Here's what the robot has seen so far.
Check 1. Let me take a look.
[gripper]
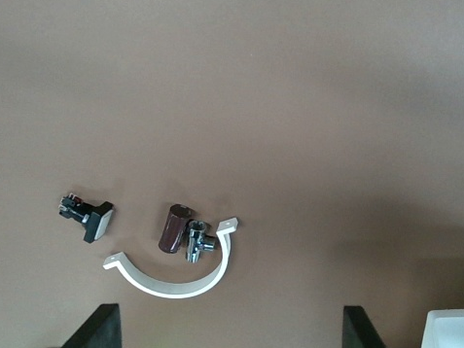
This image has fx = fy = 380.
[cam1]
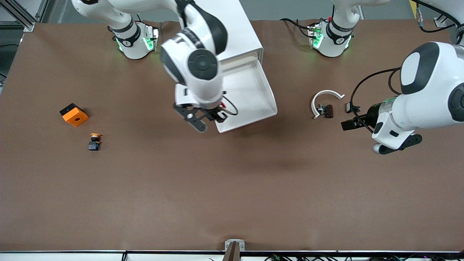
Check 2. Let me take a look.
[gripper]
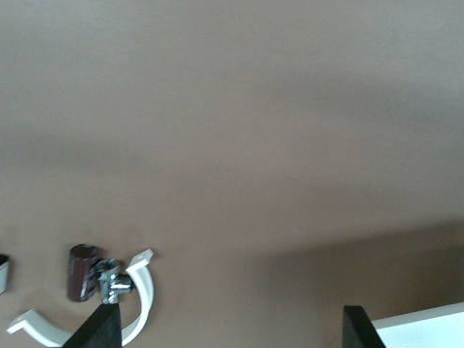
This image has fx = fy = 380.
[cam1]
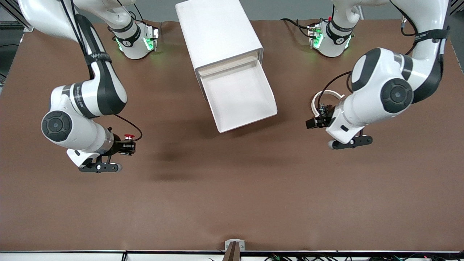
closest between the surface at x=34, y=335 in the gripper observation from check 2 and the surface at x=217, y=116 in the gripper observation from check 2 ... The surface at x=217, y=116 in the gripper observation from check 2.
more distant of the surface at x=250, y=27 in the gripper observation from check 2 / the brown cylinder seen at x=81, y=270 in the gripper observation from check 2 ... The brown cylinder seen at x=81, y=270 in the gripper observation from check 2.
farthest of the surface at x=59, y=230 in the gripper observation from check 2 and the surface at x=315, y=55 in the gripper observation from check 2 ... The surface at x=59, y=230 in the gripper observation from check 2.
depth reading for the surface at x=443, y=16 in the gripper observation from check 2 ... 358 mm.
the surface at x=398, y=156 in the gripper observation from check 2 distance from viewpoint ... 405 mm.
